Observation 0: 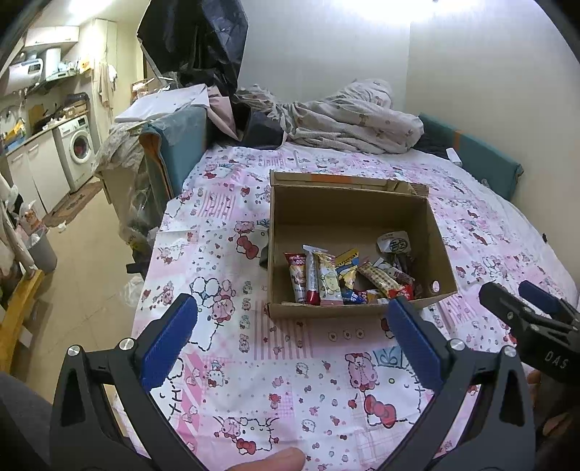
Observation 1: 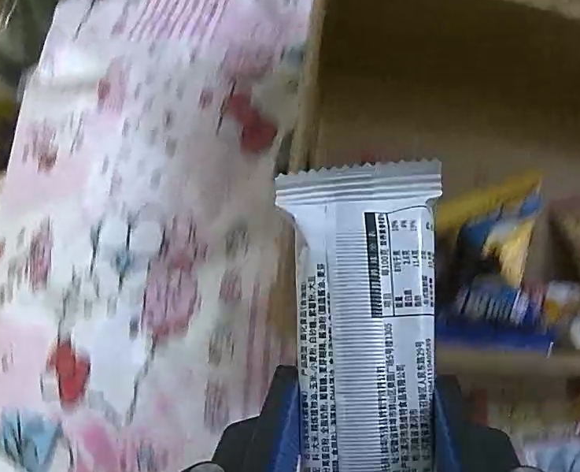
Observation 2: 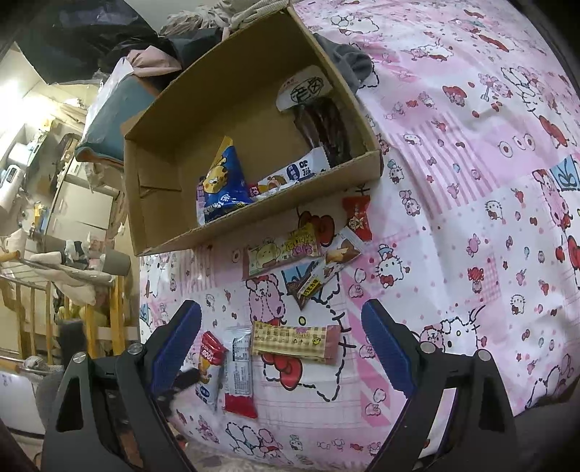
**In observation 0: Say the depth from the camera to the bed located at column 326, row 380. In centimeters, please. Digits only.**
24.7

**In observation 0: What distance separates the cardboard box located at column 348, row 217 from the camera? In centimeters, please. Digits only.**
40.3

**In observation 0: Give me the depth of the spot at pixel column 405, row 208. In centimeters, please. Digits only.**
37.9

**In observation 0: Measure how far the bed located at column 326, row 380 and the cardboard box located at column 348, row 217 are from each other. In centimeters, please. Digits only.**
27.9

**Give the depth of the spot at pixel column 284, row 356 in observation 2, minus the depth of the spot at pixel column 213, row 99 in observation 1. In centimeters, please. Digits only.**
-16.0

